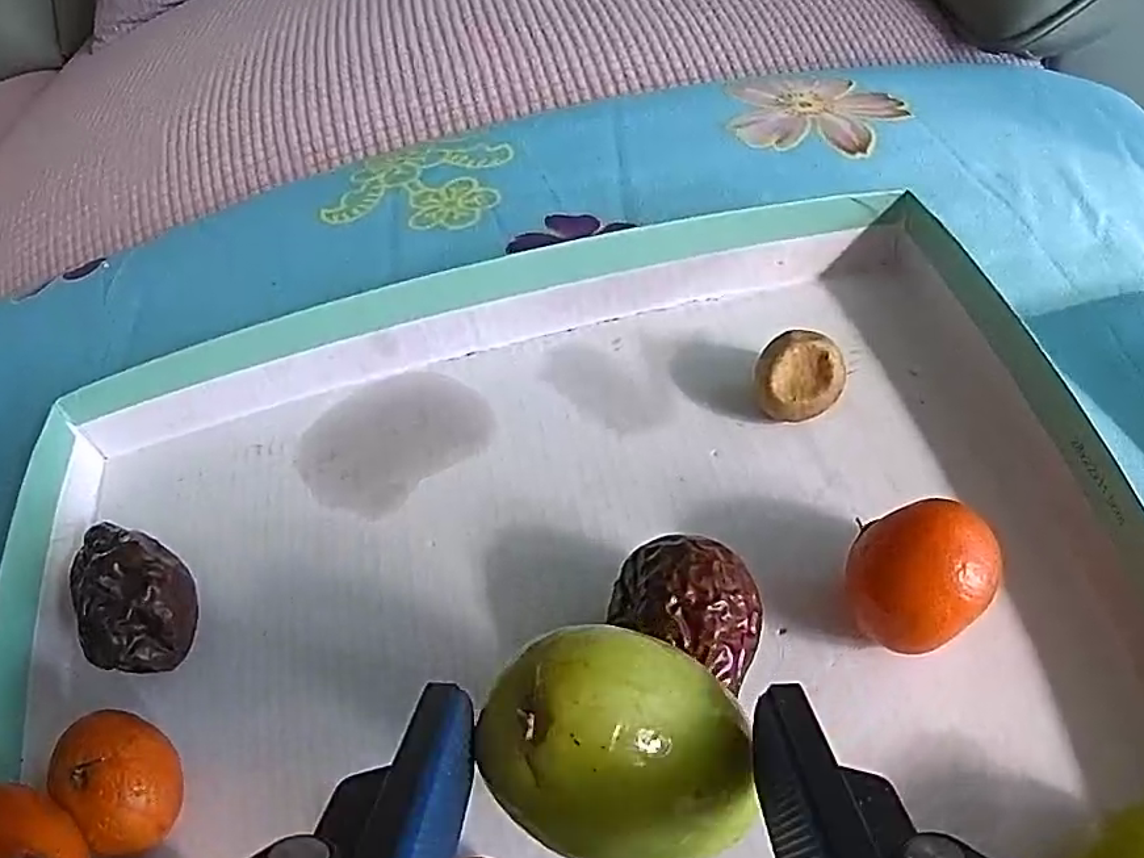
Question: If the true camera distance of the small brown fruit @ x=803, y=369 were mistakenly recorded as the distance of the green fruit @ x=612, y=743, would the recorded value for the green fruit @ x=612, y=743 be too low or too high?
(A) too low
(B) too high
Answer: B

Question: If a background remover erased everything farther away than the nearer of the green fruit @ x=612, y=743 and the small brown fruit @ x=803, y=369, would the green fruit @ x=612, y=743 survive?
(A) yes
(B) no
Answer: A

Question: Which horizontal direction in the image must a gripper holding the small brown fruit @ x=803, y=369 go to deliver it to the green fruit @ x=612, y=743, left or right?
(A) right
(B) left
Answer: B

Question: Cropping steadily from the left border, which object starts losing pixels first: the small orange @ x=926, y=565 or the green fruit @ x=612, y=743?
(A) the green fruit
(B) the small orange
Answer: A

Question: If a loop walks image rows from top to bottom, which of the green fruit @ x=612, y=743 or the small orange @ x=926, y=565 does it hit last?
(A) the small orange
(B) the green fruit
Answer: B

